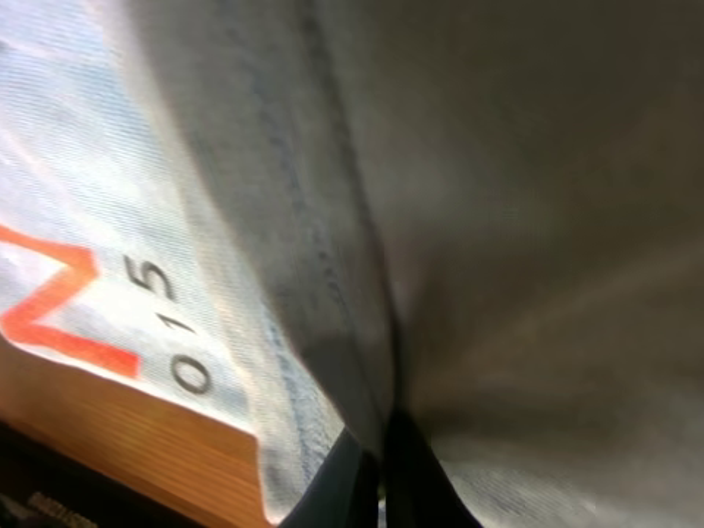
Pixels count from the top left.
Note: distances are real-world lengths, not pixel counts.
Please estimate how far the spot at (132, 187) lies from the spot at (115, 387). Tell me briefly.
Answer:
About 107 mm apart.
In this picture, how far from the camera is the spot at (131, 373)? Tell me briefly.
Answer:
I'd estimate 143 mm.
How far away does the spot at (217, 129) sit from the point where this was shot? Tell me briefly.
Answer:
Maybe 77 mm.
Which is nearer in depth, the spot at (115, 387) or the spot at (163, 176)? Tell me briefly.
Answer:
The spot at (163, 176) is in front.
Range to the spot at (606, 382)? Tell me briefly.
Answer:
The depth is 67 mm.
